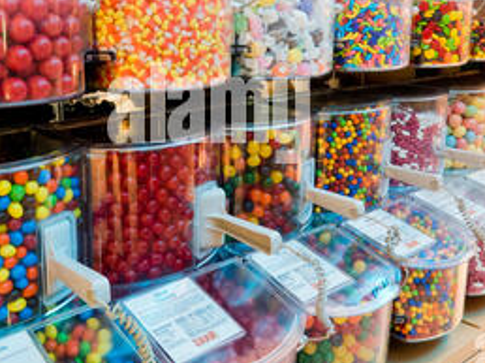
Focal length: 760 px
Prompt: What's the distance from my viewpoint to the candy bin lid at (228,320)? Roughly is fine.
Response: about 96 cm

